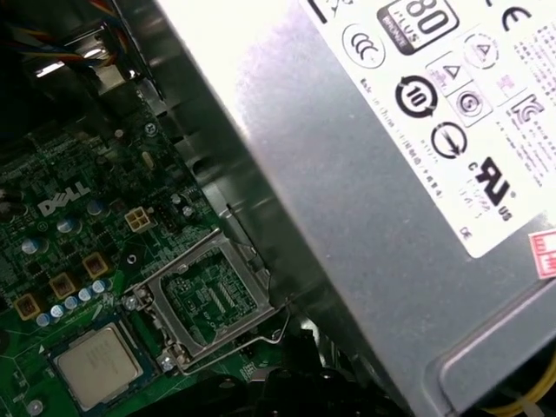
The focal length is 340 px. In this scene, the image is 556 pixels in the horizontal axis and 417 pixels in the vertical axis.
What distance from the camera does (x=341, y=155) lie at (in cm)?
5.0

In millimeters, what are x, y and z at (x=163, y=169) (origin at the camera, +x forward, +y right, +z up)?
(187, -62, 23)

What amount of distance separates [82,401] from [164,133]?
14.3 centimetres

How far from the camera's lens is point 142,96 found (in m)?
0.188

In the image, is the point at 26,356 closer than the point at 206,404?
No

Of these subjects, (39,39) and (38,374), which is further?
(38,374)

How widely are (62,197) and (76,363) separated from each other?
8.4 cm

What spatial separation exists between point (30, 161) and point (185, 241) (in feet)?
0.302

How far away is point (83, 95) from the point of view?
0.156 m

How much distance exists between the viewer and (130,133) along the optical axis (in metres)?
0.188

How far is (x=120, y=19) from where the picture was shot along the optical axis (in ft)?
0.405

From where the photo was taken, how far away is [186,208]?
17.6 cm

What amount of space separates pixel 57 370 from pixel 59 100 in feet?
0.424

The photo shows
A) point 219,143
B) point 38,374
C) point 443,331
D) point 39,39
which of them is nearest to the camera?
point 443,331

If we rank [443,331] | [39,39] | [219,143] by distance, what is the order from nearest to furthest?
[443,331]
[219,143]
[39,39]

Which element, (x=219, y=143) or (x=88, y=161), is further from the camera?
(x=88, y=161)

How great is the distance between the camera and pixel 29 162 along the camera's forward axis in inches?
7.10

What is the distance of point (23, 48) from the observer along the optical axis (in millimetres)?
128

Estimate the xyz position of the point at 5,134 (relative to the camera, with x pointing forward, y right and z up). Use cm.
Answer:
(13.0, -10.4, 3.0)

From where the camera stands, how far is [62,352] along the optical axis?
168mm

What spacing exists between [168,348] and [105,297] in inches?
1.64

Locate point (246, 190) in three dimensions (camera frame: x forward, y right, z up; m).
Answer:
(0.081, -0.007, 0.005)

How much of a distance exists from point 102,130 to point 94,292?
83 mm
